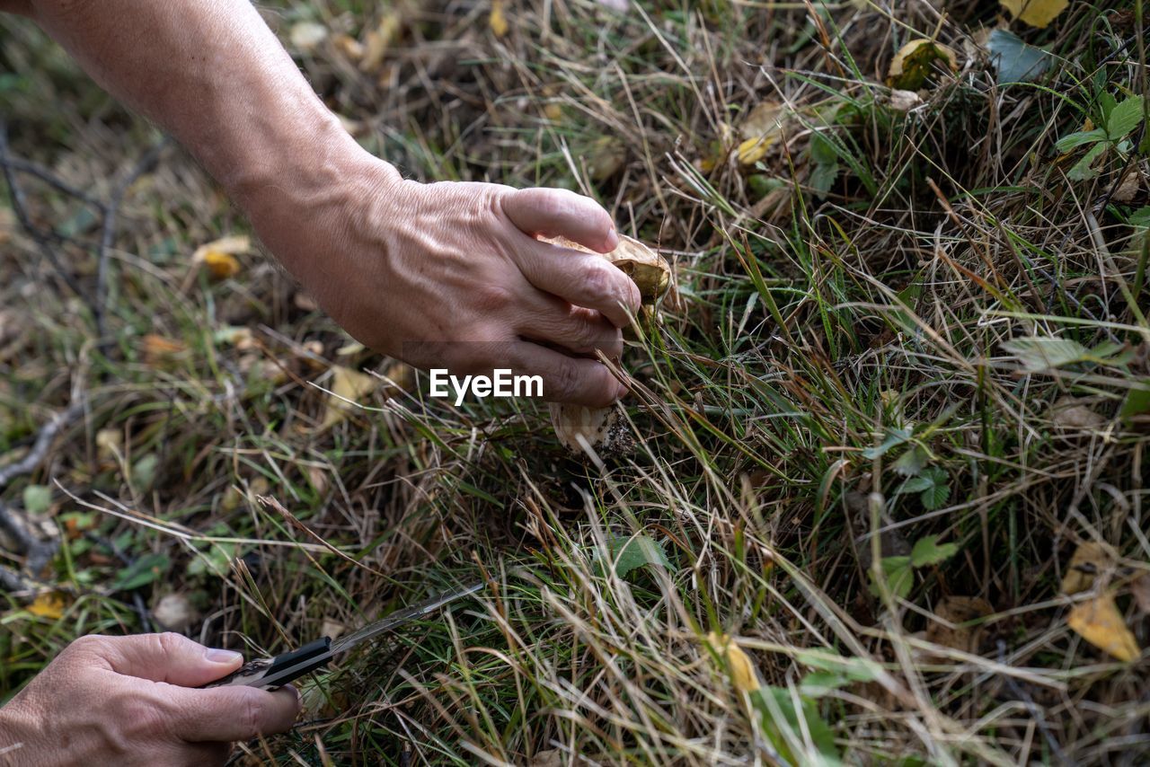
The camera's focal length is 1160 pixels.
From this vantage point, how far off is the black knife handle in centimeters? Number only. 40.1
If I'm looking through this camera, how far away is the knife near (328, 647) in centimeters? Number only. 40.0
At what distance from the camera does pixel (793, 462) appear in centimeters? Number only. 39.0
